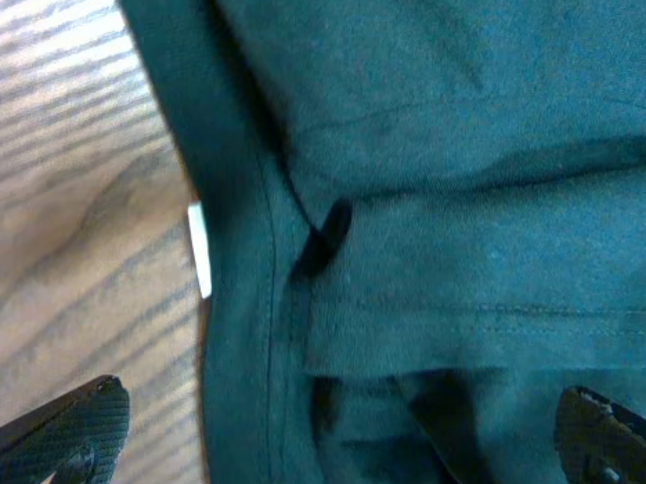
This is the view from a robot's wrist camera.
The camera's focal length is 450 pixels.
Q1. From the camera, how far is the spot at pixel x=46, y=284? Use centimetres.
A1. 12.9 cm

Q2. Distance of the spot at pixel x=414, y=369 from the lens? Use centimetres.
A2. 12.7 cm

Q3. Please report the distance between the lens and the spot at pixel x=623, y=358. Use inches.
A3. 5.5 in

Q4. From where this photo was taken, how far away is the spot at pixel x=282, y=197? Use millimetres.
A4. 134 mm

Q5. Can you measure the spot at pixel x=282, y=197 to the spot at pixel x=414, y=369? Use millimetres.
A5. 63 mm

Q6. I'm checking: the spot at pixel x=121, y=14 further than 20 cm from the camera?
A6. no

